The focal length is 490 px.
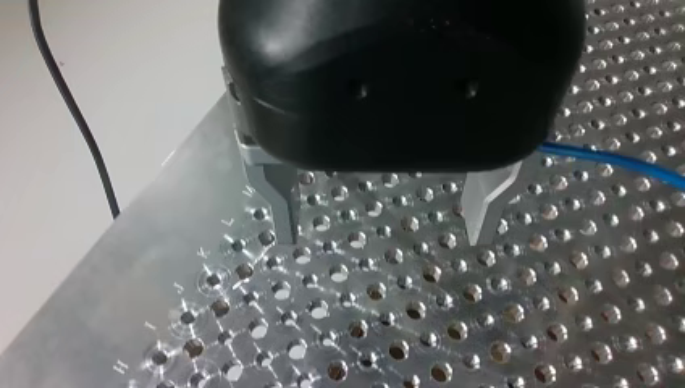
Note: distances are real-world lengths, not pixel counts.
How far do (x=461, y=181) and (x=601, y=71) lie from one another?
0.416 feet

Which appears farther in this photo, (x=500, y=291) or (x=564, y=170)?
(x=564, y=170)

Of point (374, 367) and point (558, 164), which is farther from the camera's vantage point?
point (558, 164)

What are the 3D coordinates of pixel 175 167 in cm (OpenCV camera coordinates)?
(-9.2, -2.2, 26.3)

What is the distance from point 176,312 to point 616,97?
272 millimetres

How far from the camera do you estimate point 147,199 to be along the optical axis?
252 millimetres

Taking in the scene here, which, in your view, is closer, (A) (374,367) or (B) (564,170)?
(A) (374,367)

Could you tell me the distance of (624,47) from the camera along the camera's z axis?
316mm

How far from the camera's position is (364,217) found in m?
0.249

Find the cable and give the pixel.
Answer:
[614, 159]

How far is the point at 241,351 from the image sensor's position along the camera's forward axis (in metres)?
0.216

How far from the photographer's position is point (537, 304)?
228mm

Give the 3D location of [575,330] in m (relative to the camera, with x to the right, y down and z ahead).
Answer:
(0.103, 0.055, 0.222)

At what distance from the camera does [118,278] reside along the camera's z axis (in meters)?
0.231

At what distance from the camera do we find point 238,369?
0.212m

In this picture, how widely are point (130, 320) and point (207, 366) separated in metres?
0.042

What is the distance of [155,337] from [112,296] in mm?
30

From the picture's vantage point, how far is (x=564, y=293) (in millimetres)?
231
